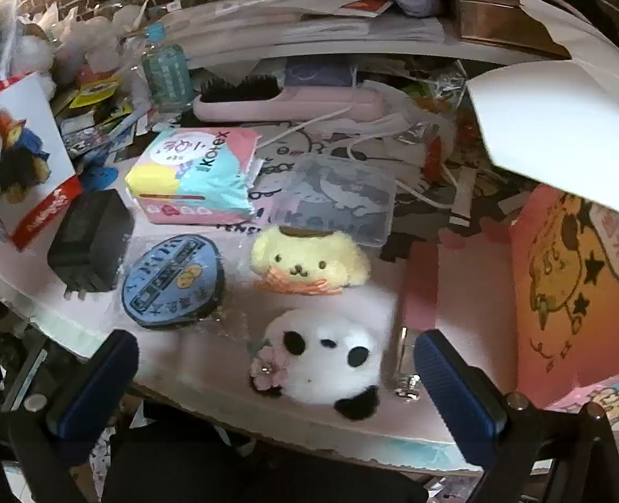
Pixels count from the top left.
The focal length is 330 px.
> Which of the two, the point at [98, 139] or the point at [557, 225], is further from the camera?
The point at [98, 139] is deeper.
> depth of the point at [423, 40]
I'd estimate 10 inches.
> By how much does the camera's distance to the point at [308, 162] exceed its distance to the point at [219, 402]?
Estimated 5 inches.
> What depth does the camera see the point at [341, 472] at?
It's 9 inches away.
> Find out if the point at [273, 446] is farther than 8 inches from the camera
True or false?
false
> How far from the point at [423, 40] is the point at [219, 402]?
Approximately 13 inches.
